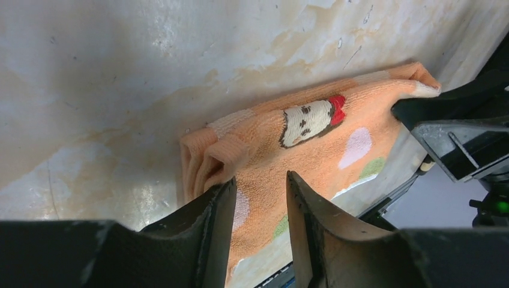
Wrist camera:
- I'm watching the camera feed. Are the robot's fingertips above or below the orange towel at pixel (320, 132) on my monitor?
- The robot's fingertips appear below the orange towel at pixel (320, 132) in the photo.
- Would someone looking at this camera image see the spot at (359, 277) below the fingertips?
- Yes.
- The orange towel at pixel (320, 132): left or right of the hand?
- Confirmed: right.
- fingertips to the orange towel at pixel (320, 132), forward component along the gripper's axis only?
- About 3 cm, forward only.
